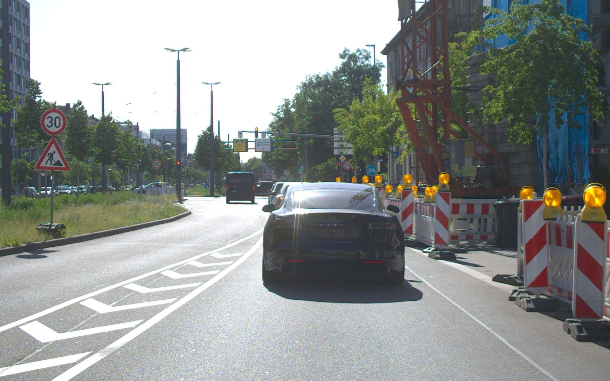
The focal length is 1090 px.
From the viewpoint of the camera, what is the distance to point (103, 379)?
8166mm

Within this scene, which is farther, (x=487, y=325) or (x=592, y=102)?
(x=592, y=102)

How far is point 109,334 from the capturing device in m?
10.5

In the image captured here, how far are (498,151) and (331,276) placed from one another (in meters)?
18.5

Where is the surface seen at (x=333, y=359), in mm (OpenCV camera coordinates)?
(262, 1459, 9245)

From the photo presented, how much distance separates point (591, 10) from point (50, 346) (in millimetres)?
24426

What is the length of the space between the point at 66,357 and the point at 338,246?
220 inches

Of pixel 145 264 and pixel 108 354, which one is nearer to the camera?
pixel 108 354

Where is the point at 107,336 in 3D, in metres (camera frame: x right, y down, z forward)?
(-1.87, 1.42, 10.42)

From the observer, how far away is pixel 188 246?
23.7m

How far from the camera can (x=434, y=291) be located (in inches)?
587

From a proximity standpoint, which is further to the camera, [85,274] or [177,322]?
[85,274]

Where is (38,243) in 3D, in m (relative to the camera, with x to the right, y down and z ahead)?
(-5.32, 1.12, 21.86)

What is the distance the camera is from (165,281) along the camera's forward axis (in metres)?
15.7

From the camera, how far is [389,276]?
569 inches

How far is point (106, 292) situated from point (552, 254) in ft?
18.6

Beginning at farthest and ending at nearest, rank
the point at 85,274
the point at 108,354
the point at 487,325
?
the point at 85,274, the point at 487,325, the point at 108,354

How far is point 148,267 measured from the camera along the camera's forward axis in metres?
18.1

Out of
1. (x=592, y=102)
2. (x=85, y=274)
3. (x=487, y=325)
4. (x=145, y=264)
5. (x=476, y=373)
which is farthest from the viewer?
(x=592, y=102)

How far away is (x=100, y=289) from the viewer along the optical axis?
14655 mm

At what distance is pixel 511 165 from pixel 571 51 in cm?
588

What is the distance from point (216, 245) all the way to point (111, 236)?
11.9 ft

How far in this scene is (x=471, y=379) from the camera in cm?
828
